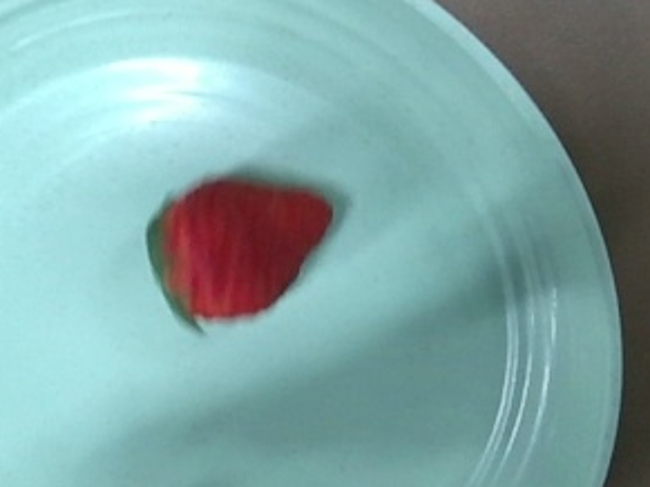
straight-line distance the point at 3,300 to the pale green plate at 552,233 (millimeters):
129
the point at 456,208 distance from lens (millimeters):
192
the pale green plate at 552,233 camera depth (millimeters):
181
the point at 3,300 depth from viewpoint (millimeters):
210
